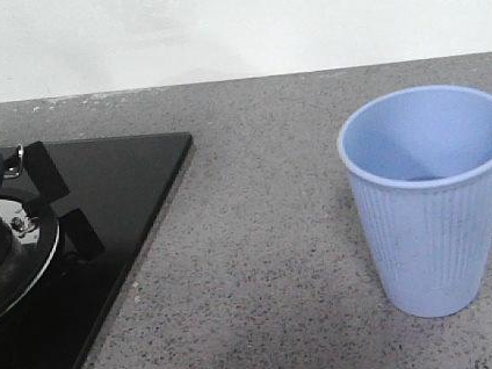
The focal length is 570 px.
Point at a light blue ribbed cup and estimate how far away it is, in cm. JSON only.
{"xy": [424, 151], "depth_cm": 31.5}
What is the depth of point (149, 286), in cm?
38.6
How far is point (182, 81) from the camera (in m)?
0.586
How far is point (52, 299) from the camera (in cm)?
38.3
